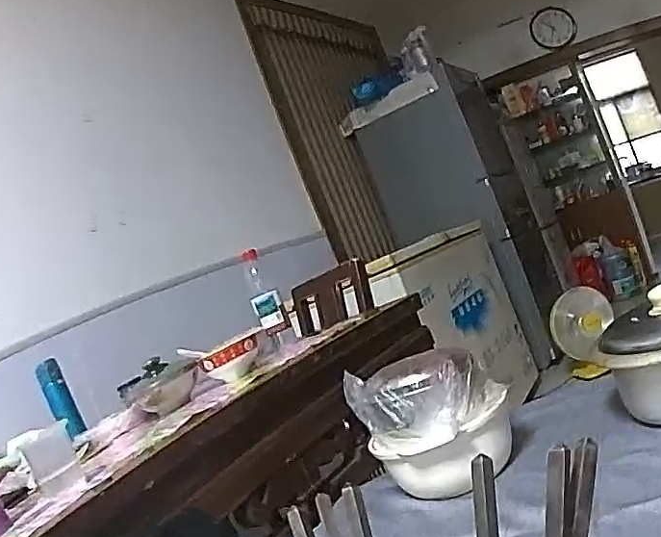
What's the depth to the spot at pixel (143, 51)?
2.3 m
Out of the spot at pixel (243, 350) and the spot at pixel (504, 26), which is closer in?
the spot at pixel (243, 350)
How far into the scene is the spot at pixel (302, 84), counting from the camera?
3.2 m
Tell me how far into the scene the spot at pixel (332, 192) sits, measured from the camera.
3.1 m
For this image, is the camera closer to the spot at pixel (81, 261) or not, when compared with the spot at pixel (532, 370)? Yes or no?
yes
